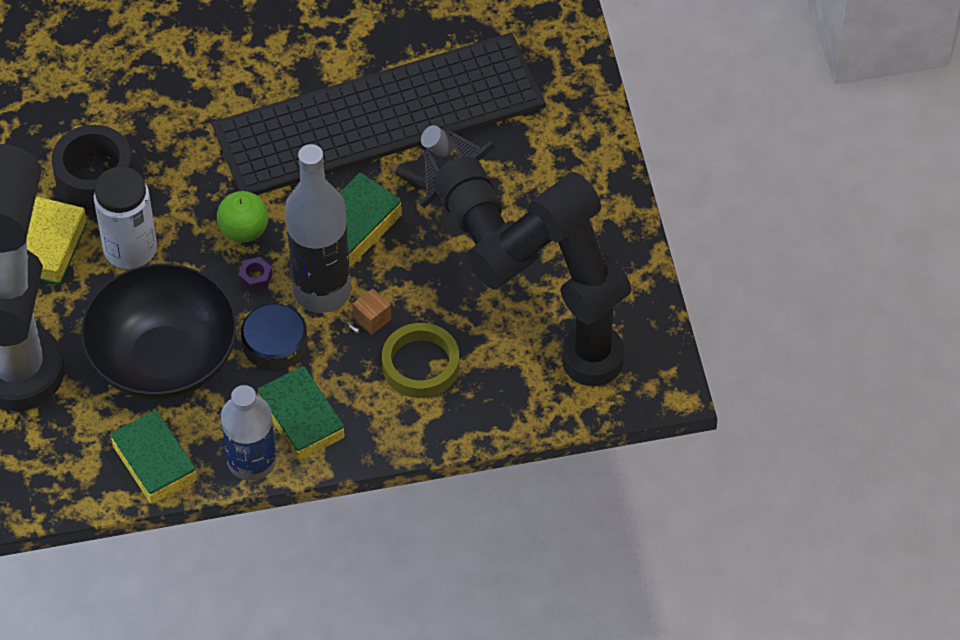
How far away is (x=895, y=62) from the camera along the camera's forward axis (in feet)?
17.07

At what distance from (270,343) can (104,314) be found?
22.1 cm

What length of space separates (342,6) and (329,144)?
0.819 ft

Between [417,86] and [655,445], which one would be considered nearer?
[417,86]

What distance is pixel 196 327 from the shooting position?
4191 millimetres

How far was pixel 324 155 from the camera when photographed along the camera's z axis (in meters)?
4.33

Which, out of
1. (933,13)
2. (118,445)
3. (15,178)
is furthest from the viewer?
(933,13)

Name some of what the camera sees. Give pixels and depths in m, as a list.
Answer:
- bowl [159,331]: 4.191 m
- bottle [317,237]: 4.063 m

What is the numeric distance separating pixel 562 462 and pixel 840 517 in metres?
0.42

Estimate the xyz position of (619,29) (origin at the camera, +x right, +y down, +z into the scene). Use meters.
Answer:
(0.229, -0.476, 5.287)

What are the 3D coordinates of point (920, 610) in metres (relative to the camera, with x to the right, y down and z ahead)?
(0.642, 0.424, 4.704)

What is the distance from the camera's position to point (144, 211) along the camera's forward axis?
4160mm

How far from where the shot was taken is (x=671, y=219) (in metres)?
5.08

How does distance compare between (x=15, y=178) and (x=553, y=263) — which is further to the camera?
(x=553, y=263)

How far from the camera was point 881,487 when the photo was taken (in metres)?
4.82

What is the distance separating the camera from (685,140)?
5.17 meters

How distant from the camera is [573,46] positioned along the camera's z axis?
4444 millimetres

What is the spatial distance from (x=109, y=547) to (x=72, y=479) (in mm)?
707
